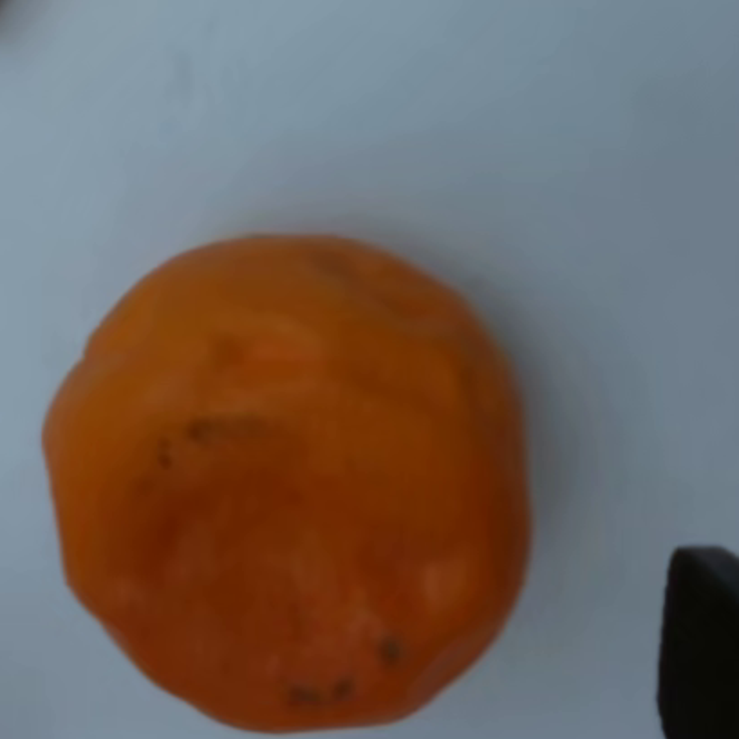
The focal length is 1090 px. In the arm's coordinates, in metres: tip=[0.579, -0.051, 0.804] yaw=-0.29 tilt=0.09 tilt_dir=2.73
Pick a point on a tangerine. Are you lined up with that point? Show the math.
Tangerine: at (291, 479)
Going straight down, the gripper lands at: (324, 494)
Error right in the image ~ -0.005 m
Error up in the image ~ 0.002 m
Image right, in the arm's axes = (cos(yaw), sin(yaw)) = (cos(-0.29), sin(-0.29)) = (0.958, -0.286)
Image up, in the arm's axes = (-sin(yaw), cos(yaw)) = (0.286, 0.958)
Move = error right * image right + error up * image up = -0.005 * (0.958, -0.286) + 0.002 * (0.286, 0.958) = (-0.004, 0.003) m
Target = tip + move = (0.579, -0.051) + (-0.004, 0.003) = (0.575, -0.048) m
Distance to move = sqrt((-0.004)**2 + 0.003**2) = 0.005 m
Lined up (within 0.02 m)? 0.005 < 0.02, so yes
